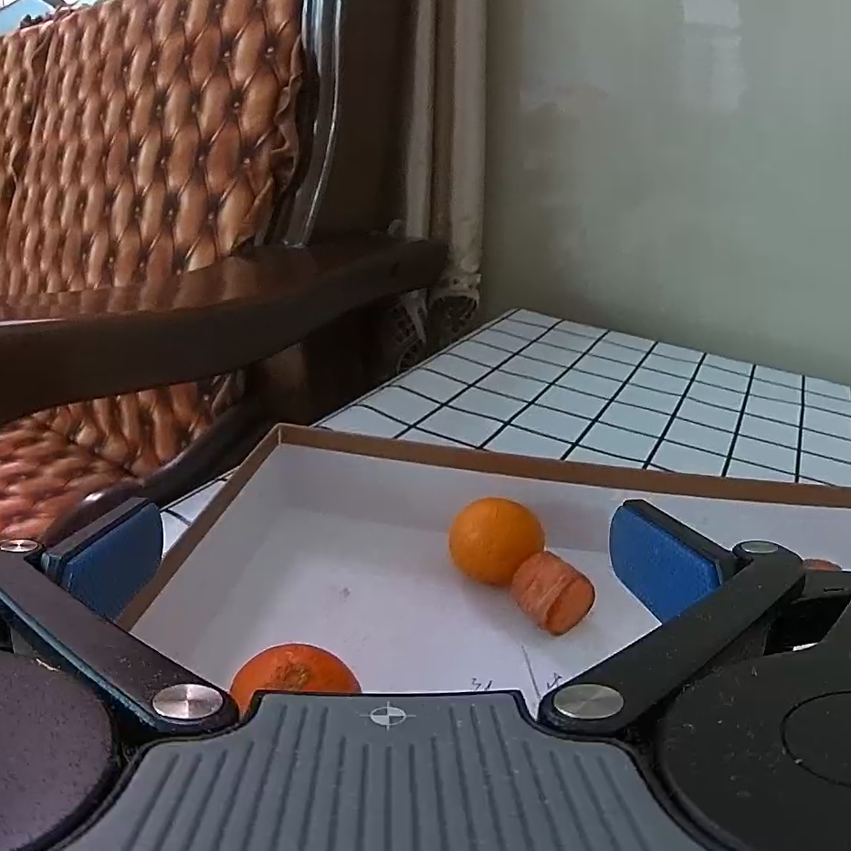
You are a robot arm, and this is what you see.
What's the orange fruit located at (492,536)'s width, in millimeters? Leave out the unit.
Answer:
36
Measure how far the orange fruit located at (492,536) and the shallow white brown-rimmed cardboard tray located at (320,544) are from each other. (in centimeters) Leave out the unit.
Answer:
9
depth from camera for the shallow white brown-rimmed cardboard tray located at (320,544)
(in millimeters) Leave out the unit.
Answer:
305
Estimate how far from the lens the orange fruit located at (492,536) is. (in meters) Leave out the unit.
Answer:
0.26
